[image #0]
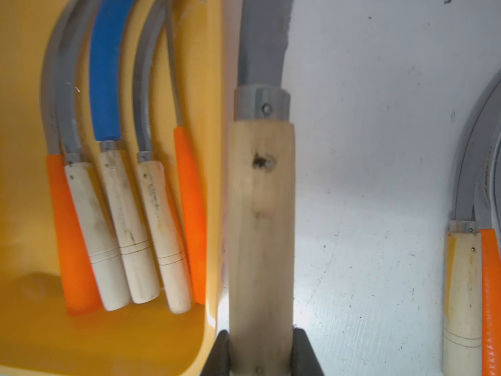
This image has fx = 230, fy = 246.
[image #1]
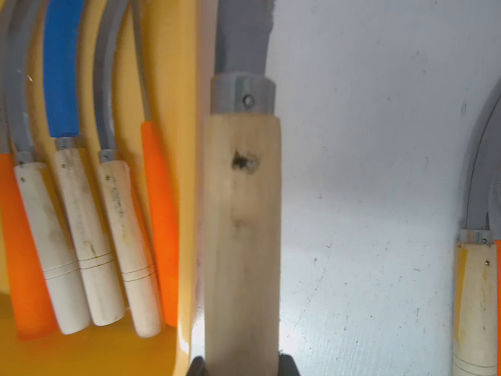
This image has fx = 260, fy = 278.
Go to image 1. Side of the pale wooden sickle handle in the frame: left.
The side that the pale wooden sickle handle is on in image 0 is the left.
